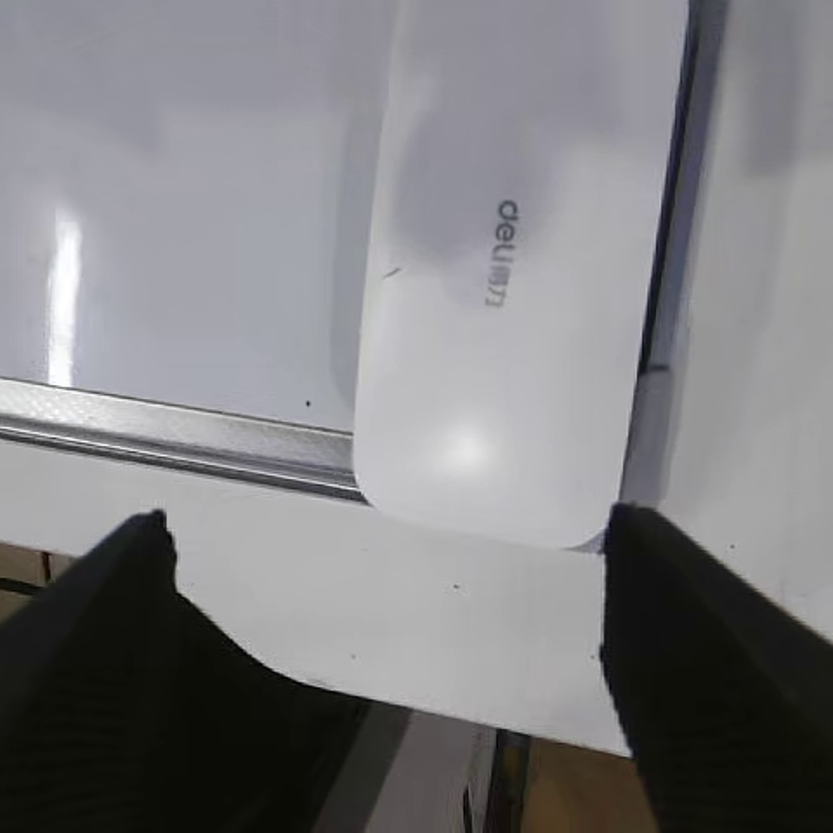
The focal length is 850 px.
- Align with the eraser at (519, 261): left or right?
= right
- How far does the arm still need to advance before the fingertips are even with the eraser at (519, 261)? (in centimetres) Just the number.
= 7.7
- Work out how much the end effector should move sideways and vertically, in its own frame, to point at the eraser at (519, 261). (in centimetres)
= right 3.1, then up 2.2
